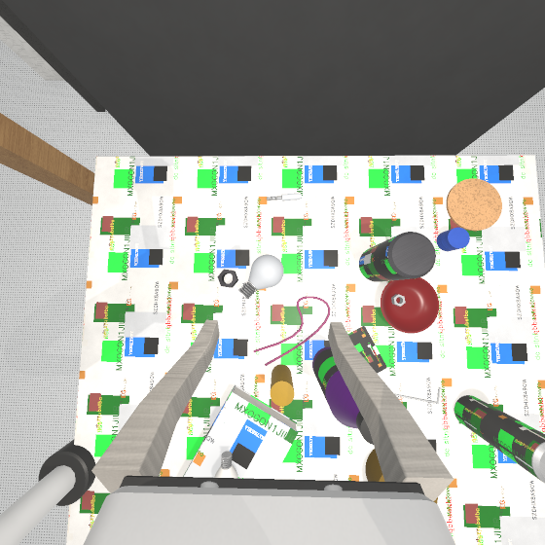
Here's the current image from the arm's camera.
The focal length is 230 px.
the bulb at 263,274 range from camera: 38 centimeters
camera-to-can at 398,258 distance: 31 centimeters
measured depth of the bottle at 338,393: 28 centimeters
